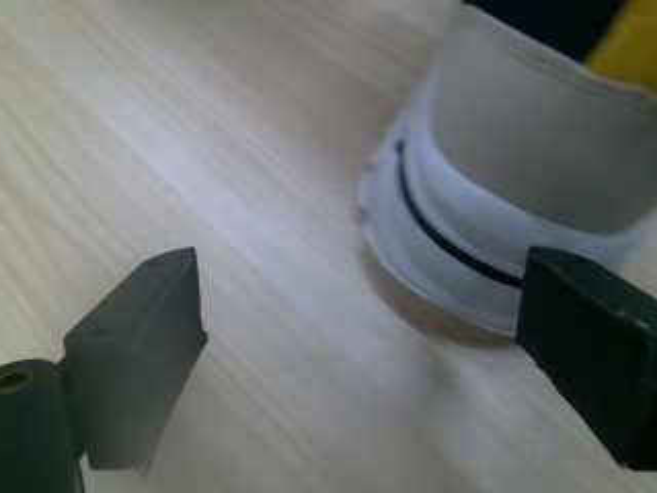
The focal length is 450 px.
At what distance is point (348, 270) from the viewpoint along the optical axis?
0.461 ft

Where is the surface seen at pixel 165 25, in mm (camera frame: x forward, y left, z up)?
(177, 66, 89)

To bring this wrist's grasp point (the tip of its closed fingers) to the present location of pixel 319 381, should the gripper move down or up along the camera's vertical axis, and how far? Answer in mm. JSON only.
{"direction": "down", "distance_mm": 32}

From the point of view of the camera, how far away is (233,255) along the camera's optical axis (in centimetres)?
14.1

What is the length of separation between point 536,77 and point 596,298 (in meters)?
0.048

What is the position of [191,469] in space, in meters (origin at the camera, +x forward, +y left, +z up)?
(0.118, 0.036, -0.059)

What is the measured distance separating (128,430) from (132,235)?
89mm

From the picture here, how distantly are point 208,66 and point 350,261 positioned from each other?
0.095m

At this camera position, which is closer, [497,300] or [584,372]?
[584,372]

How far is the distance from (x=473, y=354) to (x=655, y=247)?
0.074m

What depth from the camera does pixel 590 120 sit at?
9.3 centimetres

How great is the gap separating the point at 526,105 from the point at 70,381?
0.329 ft

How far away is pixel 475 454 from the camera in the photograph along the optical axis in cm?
12.2

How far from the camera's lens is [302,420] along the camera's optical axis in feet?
0.405

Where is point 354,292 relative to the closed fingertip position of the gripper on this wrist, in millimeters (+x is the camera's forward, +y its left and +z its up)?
(25, -1, -8)

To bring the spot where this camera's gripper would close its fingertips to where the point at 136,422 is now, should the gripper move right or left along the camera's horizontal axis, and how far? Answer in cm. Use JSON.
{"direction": "left", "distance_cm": 3.6}

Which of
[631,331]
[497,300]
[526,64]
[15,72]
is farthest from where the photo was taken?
[15,72]

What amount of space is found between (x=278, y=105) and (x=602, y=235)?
11.4cm

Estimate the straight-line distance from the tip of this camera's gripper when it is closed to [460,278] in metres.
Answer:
0.031

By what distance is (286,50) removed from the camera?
175 millimetres

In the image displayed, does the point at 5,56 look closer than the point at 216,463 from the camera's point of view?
No

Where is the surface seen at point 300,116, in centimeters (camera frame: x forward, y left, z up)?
(16.3, 1.0, 4.8)

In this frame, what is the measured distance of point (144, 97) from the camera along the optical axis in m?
0.164

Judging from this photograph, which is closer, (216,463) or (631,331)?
(631,331)

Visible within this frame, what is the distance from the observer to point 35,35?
0.568 ft

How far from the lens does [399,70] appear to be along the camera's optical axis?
17.3 centimetres

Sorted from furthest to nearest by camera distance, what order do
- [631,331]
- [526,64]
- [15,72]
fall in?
1. [15,72]
2. [526,64]
3. [631,331]
